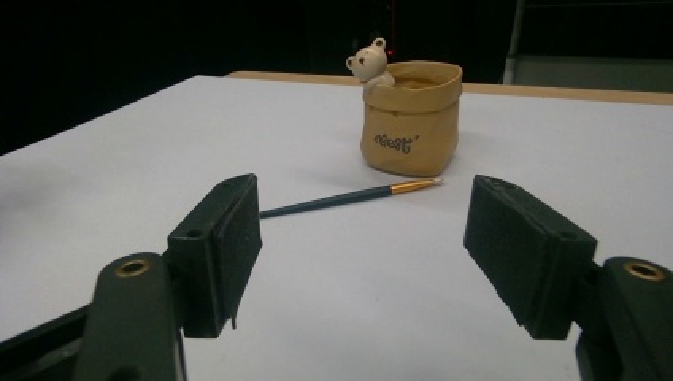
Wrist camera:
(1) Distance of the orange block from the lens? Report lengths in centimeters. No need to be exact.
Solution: no orange block in view
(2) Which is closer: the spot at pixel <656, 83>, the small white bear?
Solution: the small white bear
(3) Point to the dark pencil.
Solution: <349, 197>
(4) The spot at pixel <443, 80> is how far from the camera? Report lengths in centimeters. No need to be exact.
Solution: about 29 centimeters
